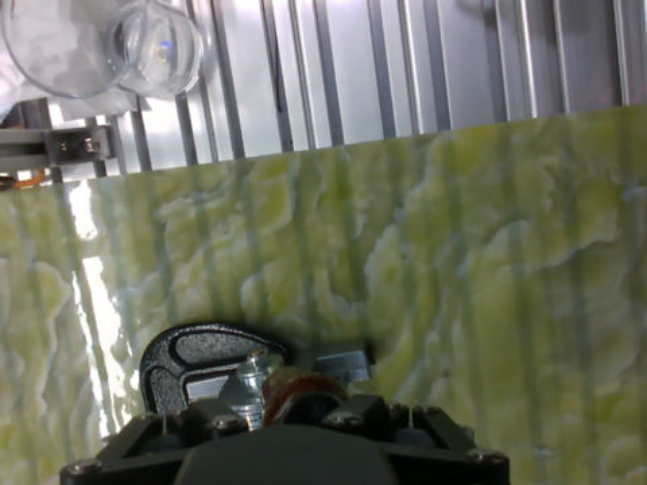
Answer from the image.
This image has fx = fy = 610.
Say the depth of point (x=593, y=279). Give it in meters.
Approximately 0.46 m
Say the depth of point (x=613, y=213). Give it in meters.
Approximately 0.45 m
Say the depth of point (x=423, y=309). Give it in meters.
Approximately 0.48 m
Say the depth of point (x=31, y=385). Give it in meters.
Approximately 0.54 m
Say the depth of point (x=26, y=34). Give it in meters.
Approximately 0.42 m
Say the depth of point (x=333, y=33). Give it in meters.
Approximately 0.46 m
